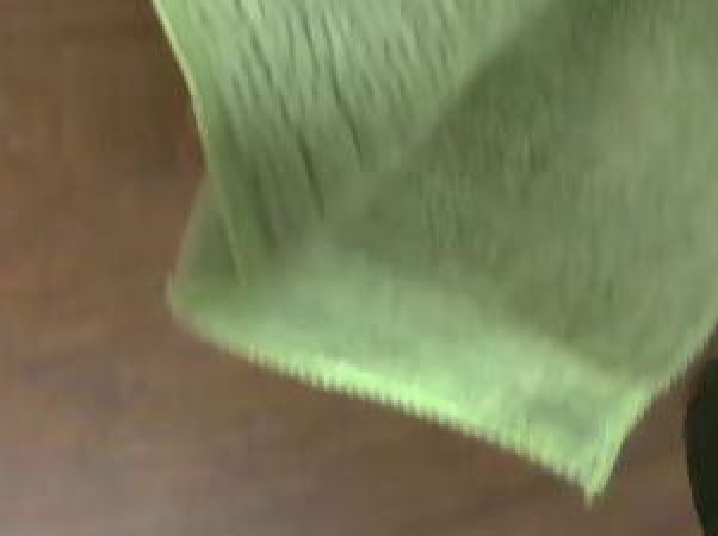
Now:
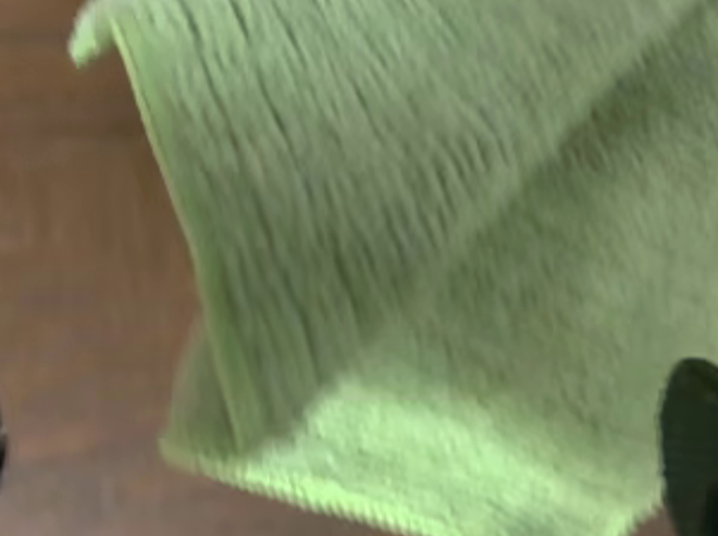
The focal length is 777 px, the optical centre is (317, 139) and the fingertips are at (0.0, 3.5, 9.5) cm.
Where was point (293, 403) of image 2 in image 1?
[294, 232]
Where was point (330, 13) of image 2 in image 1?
out of view
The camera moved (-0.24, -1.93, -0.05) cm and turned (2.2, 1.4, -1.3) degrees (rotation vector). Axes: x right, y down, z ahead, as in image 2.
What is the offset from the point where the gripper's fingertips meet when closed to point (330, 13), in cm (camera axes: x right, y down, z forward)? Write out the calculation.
Match in image 1: out of view, so can't triangulate
Depth ≈ 14.4 cm
Right of the camera = (x − centre x) × depth / focal length = (330 − 317) × 14.4 / 777 = 0.2 cm
Down from the camera = (y − centre y) × depth / focal length = (13 − 139) × 14.4 / 777 = -2.3 cm
From the fingertips = (right, down, depth) − fingertips = (0.2, -2.3, 14.4) − (0.0, 3.5, 9.5) = (0.2, -5.8, 4.9) cm
Between the fingers? no
